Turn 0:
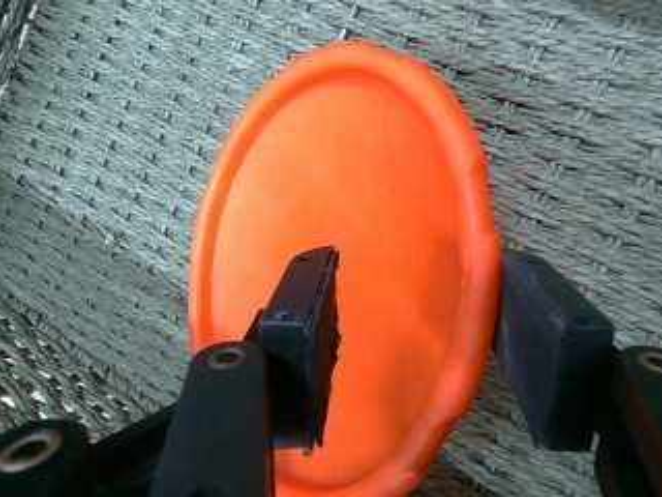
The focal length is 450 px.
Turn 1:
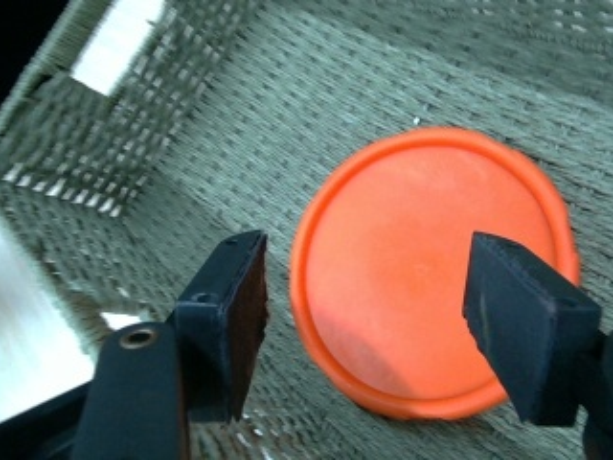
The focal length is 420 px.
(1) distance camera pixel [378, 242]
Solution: 22.7 centimetres
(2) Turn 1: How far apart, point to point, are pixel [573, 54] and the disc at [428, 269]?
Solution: 14.1 centimetres
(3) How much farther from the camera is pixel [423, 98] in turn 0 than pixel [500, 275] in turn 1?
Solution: 2.9 centimetres
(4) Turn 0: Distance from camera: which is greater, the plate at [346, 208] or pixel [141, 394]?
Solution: Pixel [141, 394]
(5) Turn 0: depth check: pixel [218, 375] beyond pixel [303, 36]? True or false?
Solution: False
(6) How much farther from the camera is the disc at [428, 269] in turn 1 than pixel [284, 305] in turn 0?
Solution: 13.6 centimetres
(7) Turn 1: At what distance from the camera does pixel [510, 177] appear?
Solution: 20.2 centimetres
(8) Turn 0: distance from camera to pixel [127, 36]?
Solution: 23.9 centimetres
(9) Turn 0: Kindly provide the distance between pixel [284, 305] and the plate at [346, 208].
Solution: 8.8 centimetres
